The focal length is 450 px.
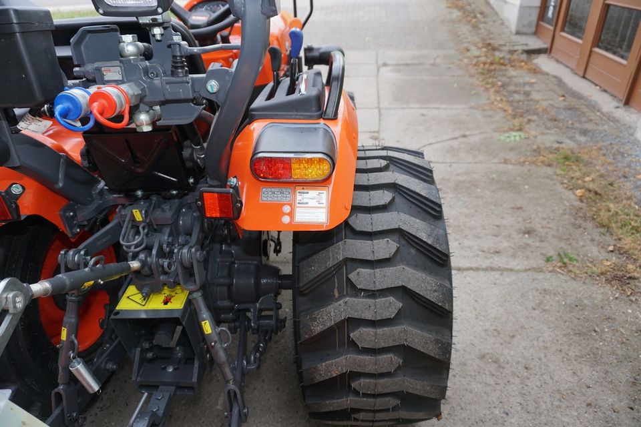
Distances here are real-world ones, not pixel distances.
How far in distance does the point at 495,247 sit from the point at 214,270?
7.59ft

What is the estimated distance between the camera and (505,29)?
962 centimetres

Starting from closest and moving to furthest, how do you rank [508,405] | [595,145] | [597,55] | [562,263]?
[508,405]
[562,263]
[595,145]
[597,55]

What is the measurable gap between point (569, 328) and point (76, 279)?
104 inches

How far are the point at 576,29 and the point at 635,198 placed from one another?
438 cm

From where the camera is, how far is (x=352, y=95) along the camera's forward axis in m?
3.70

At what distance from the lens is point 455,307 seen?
289cm

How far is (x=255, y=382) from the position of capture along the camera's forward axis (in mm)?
2436

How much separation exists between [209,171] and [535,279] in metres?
2.48

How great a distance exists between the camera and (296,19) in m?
3.70

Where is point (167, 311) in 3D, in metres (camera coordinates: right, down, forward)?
(-0.60, 0.38, 1.76)

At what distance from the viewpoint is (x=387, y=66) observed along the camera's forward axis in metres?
8.18

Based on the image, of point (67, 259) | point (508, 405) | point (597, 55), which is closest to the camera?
point (67, 259)

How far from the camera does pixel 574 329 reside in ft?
8.82

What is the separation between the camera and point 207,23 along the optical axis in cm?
286

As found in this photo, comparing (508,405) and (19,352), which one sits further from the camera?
(508,405)

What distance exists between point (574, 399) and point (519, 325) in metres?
0.53

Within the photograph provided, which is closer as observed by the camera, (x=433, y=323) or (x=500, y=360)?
(x=433, y=323)

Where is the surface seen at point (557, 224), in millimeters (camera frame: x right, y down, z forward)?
(1904, 89, 3643)

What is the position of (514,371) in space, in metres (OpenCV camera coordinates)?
(1.05, 0.85, 2.45)

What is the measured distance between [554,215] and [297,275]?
113 inches

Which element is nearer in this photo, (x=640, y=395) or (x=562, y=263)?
(x=640, y=395)

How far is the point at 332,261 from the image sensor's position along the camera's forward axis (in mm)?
1680
